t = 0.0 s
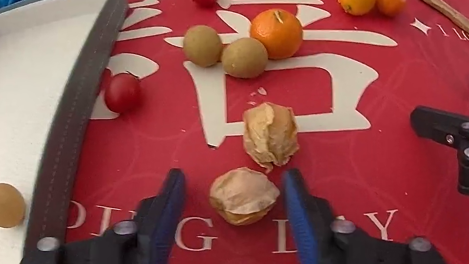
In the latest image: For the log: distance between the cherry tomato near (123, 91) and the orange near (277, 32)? 9.8 cm
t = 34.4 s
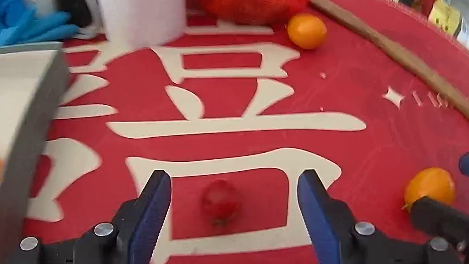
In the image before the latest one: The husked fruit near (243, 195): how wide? 2.6 cm
